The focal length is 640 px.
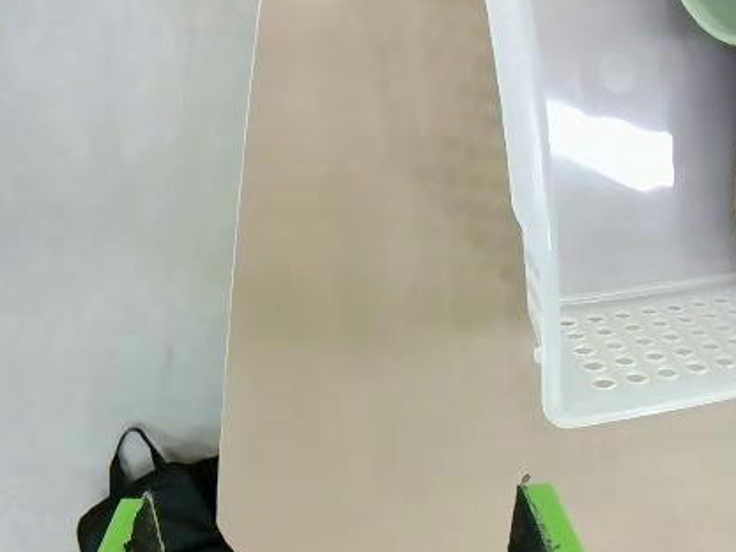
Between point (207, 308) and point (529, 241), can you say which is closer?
point (529, 241)

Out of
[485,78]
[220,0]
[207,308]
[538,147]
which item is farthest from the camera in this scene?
[207,308]

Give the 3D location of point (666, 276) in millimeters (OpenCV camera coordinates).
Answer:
(130, -1, 259)

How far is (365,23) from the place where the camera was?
23.4 cm

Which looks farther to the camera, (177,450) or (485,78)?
(177,450)

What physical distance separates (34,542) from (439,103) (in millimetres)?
1759

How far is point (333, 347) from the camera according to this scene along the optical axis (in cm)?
27.2

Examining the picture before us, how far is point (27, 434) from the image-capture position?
138.2cm

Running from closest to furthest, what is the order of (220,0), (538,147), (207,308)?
(538,147)
(220,0)
(207,308)

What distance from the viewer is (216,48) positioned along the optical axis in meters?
1.114

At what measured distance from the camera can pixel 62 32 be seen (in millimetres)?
1105

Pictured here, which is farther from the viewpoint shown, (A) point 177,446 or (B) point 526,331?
(A) point 177,446

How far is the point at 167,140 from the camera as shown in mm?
1168

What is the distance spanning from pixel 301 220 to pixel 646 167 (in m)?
0.144

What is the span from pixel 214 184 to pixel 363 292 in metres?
0.988

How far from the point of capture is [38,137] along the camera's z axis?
116.9 centimetres

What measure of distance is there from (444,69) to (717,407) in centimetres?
20.3

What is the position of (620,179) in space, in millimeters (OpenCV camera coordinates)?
(104, -40, 248)

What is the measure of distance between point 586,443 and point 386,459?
0.095 m

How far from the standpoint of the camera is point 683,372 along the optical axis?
20.5 cm

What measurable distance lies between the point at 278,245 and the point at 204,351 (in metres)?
1.093

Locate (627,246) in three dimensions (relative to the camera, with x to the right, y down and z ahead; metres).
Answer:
(0.109, -0.013, 0.256)

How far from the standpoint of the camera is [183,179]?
46.81 inches
